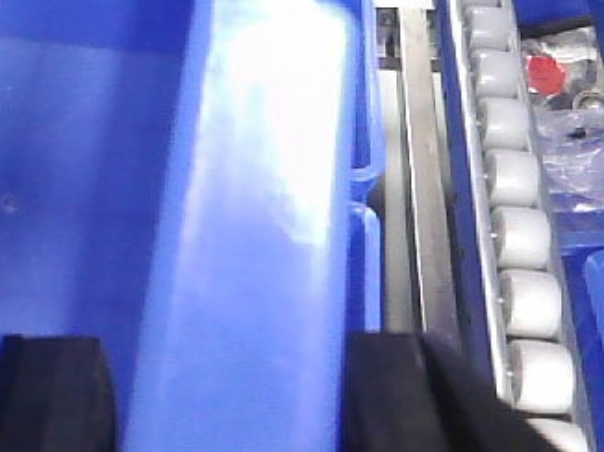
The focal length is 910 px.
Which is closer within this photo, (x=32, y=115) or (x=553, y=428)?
(x=32, y=115)

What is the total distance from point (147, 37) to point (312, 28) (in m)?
0.19

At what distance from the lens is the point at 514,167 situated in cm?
48.9

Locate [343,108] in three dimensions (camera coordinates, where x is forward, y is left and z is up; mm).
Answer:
(115, -5, 15)

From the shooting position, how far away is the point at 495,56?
0.55m

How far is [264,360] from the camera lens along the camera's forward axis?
0.10 meters

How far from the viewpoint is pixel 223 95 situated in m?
0.11

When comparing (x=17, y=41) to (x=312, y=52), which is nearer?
(x=312, y=52)

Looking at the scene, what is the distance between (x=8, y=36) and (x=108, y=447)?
23.8cm

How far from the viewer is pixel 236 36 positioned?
118 millimetres

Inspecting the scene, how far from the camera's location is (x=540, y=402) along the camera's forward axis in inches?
16.61

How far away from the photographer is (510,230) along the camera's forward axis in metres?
0.46

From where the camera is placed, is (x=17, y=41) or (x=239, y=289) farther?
(x=17, y=41)

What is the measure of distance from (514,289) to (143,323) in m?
0.36

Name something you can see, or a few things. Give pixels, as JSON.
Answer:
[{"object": "red cap", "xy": [549, 73]}]

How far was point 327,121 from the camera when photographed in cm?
11.3

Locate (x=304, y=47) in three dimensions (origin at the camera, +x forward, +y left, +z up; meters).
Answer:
(0.118, 0.000, 0.023)

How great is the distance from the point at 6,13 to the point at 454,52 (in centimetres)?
32.5
